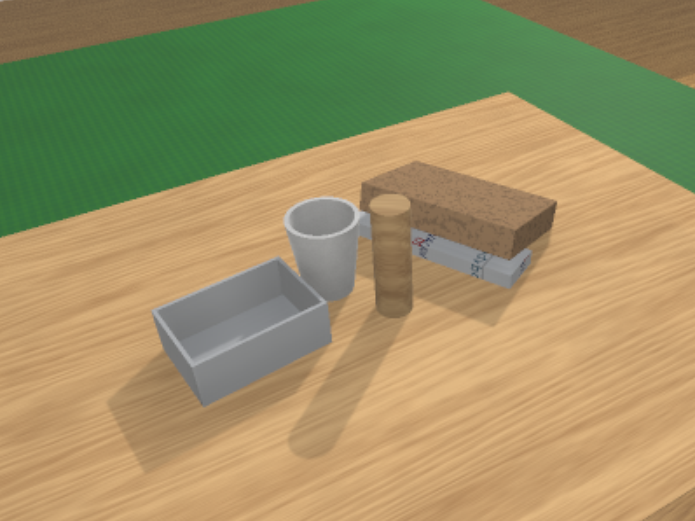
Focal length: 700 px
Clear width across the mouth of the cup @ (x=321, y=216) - 4.0 cm
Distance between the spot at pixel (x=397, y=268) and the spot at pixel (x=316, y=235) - 7.1 cm
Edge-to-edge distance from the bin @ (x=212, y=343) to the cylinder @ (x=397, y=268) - 3.6 cm
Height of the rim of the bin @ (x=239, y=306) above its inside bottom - 2.8 cm
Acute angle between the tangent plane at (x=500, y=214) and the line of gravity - 77 deg
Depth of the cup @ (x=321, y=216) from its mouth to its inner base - 5.0 cm
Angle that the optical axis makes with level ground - 36 deg
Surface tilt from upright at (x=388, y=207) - 88 deg
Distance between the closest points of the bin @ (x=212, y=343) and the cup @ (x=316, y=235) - 0.7 cm
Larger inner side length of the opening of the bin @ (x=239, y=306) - 7.6 cm
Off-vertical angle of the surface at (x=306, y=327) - 0 deg
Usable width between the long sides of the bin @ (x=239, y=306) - 5.2 cm
